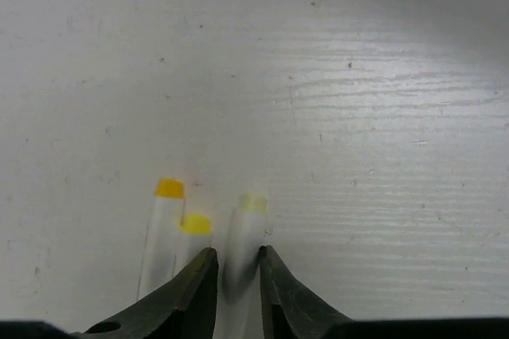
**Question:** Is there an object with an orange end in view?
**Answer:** Yes, one of the objects on the left has an orange end.

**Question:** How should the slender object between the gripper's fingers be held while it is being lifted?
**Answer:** Gently but securely, by its sides.

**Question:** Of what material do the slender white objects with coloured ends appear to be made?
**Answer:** They appear to be made of plastic.

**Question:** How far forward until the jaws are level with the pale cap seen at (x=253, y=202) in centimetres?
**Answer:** around 1.6 centimetres

